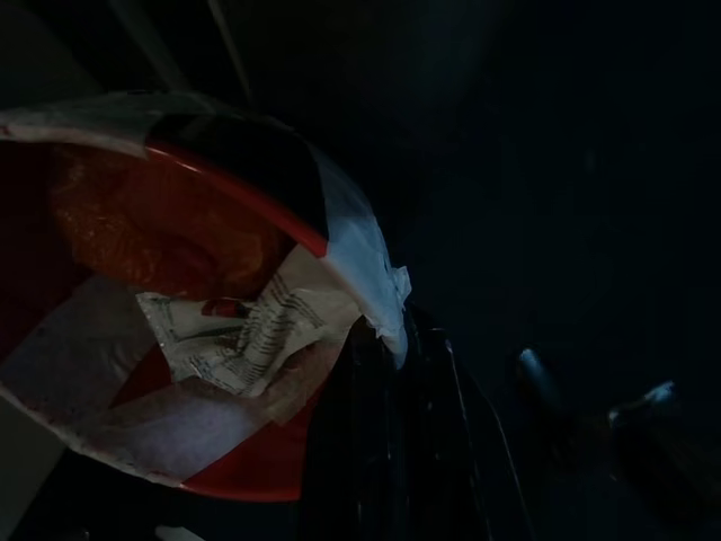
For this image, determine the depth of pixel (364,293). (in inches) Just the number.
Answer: 3.0
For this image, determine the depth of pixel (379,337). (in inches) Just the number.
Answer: 3.3
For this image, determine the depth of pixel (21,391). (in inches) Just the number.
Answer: 6.3
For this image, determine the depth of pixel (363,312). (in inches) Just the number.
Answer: 3.1
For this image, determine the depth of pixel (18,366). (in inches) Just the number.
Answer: 6.3
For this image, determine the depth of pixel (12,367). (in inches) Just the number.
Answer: 6.3
